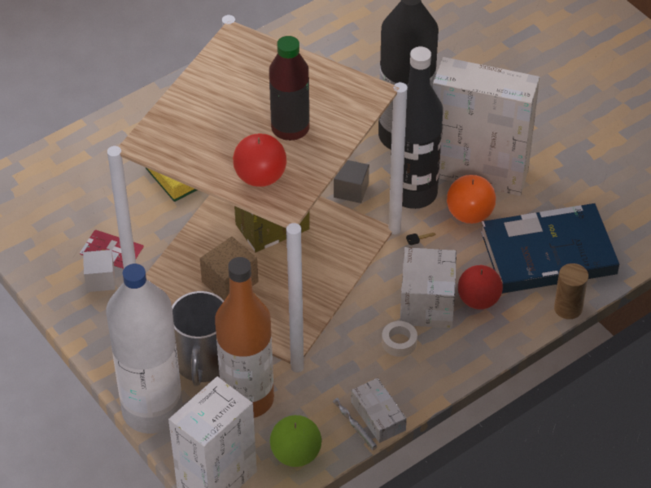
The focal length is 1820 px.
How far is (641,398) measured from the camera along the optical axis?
217.5 cm

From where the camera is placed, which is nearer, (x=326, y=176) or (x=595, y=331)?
(x=326, y=176)

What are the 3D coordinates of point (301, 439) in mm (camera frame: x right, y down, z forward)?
(-33, 270, 2504)

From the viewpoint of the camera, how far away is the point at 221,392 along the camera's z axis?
2424 mm

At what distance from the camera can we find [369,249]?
9.170 ft

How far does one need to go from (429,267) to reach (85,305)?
52.0 centimetres

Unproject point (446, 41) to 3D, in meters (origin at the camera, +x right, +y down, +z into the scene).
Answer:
(0.206, -0.345, 3.096)

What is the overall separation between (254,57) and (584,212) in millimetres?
582

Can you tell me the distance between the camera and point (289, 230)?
2.416 metres

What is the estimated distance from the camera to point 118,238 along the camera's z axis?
281.7cm

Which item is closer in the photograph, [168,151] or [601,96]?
[168,151]

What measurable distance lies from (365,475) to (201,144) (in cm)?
120.6

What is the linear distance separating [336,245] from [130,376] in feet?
1.513

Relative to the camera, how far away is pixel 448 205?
281.3 cm

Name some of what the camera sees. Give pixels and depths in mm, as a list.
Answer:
- cylinder [570,291]: 2663 mm
- bottle [289,91]: 2447 mm

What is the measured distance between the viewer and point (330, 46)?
121.62 inches

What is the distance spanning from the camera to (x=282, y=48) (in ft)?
7.905

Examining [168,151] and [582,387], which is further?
[168,151]
